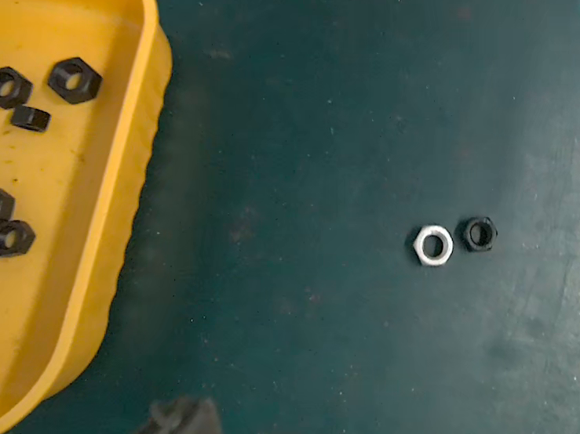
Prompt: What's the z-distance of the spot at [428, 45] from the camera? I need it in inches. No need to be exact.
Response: 14 inches

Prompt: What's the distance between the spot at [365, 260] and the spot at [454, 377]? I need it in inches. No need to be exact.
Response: 3 inches

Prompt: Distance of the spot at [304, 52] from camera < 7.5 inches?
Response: Nope

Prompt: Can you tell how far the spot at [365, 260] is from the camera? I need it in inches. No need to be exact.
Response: 14 inches

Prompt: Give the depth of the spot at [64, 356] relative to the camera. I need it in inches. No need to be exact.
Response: 12 inches

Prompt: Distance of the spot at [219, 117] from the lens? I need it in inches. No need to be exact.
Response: 15 inches

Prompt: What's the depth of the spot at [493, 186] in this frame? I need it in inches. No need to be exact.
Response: 13 inches

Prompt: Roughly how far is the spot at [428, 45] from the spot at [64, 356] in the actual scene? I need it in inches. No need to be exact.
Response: 10 inches

